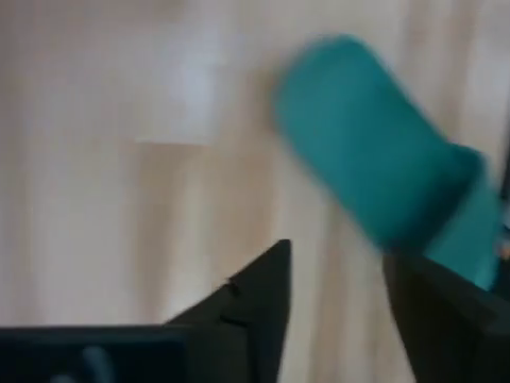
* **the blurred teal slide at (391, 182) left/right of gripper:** right
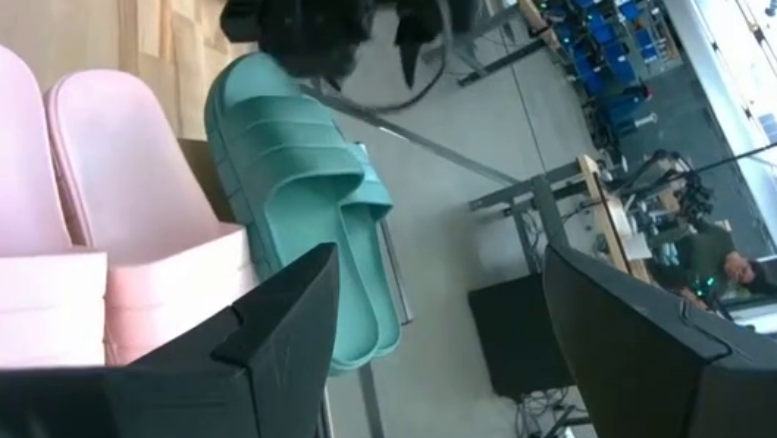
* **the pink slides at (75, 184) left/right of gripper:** left
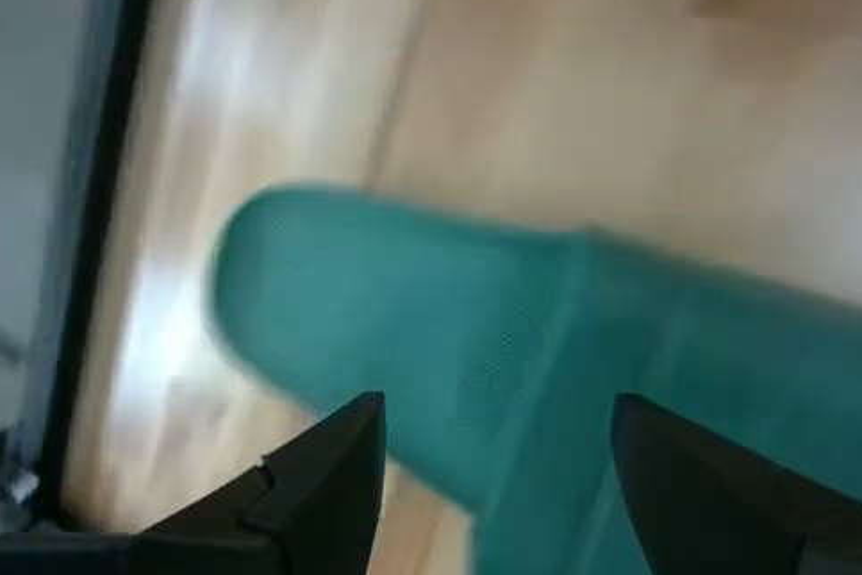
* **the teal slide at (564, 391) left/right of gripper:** right
